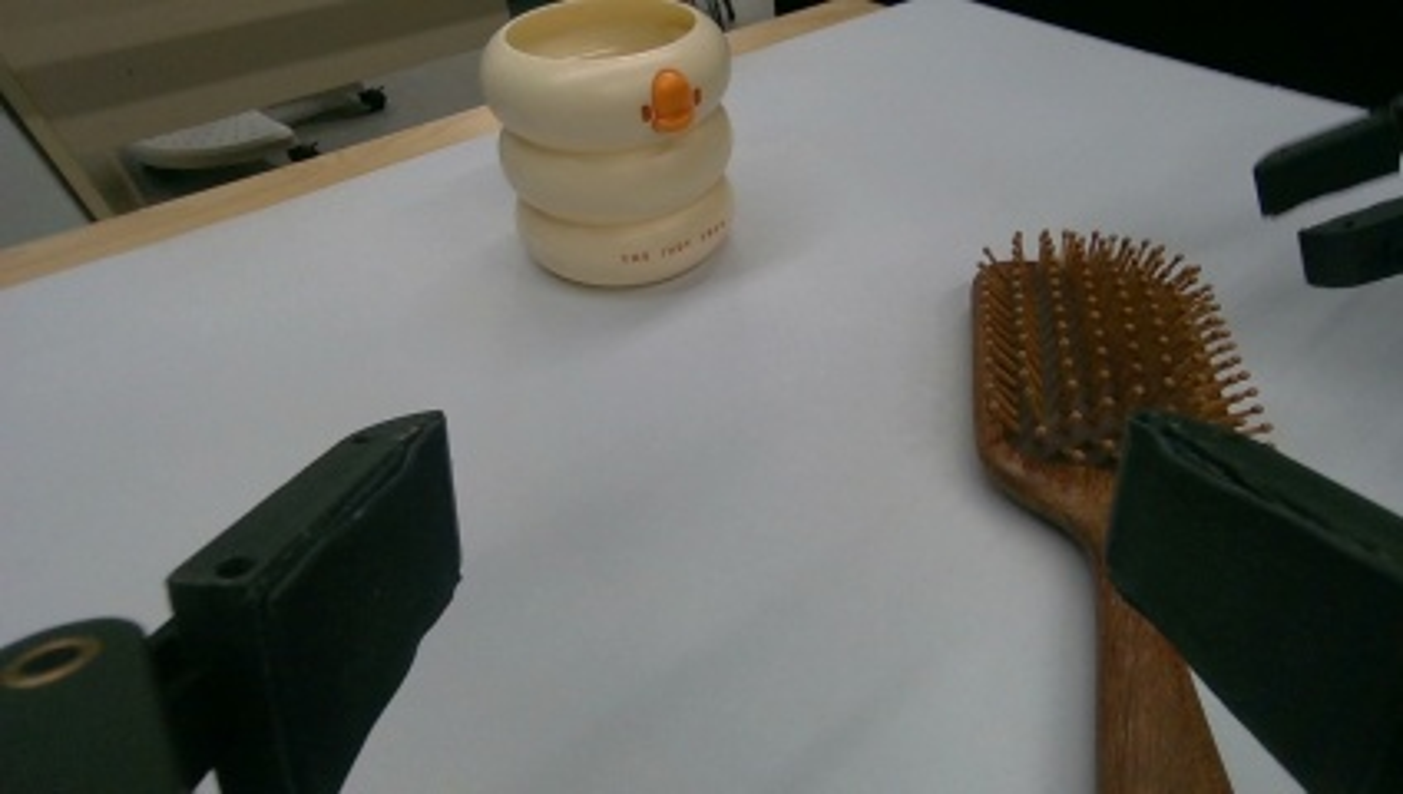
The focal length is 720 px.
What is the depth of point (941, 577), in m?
0.213
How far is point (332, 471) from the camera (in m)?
0.074
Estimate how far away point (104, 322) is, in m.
0.323
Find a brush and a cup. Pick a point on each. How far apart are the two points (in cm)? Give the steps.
Brush: at (1093, 349), depth ≈ 24.5 cm
Cup: at (610, 140), depth ≈ 27.1 cm
Gap in the image plane ≈ 18.7 cm
Depth gap = 27.1 - 24.5 = 2.6 cm
Total distance = sqrt(gap in the image plane^2 + depth gap^2) = sqrt(18.7^2 + 2.6^2) = 18.9 cm
